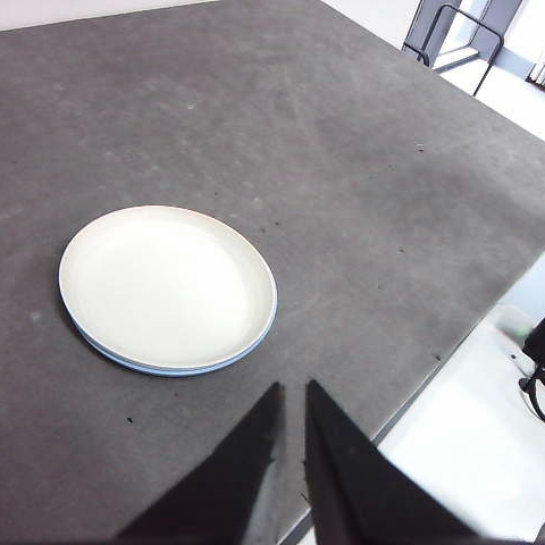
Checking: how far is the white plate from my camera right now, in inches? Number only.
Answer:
20.8
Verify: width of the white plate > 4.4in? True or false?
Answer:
true
